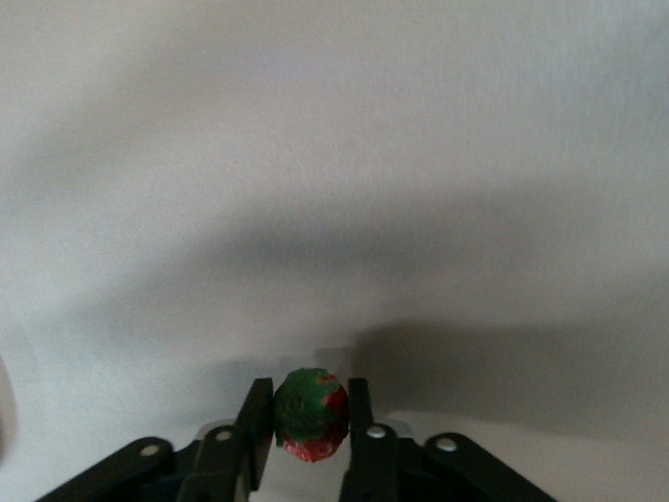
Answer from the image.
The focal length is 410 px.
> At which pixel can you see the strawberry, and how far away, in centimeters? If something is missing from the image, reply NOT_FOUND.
(309,414), 14.2cm
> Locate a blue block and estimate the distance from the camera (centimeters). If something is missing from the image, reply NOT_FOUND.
NOT_FOUND
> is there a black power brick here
no
